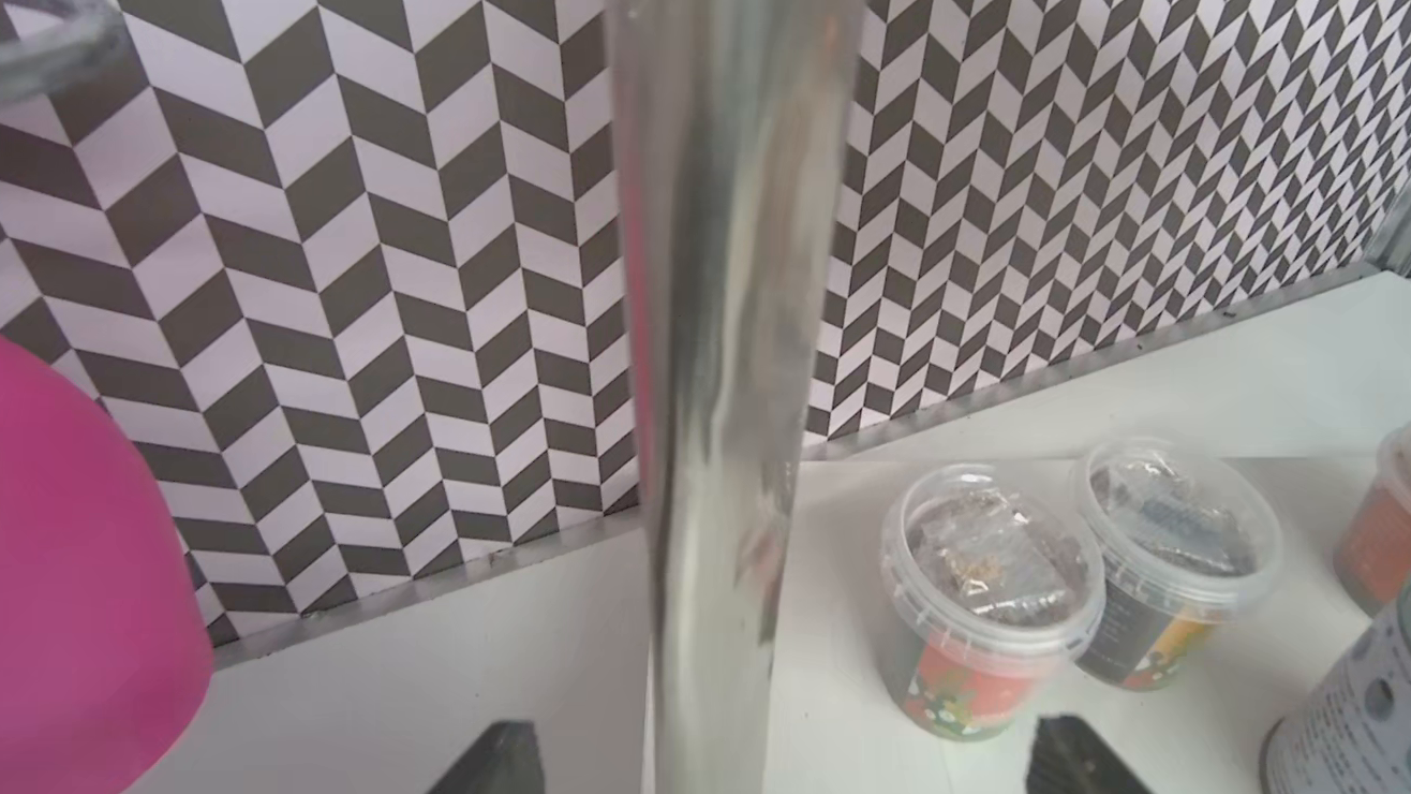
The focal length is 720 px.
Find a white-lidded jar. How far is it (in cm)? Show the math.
Location: (1186, 525)
Endpoints: (1103, 564), (1281, 560)
Size in pixels = √((1281 − 1103)² + (564 − 560)²) = 178 px
Actual size ≈ 5.9 cm
Distance from the camera = focal length × actual size ÷ size in pixels = 720 × 5.9 ÷ 178 = 23.9 cm
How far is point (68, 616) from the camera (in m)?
0.16
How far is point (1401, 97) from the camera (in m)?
0.59
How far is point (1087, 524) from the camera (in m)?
0.25
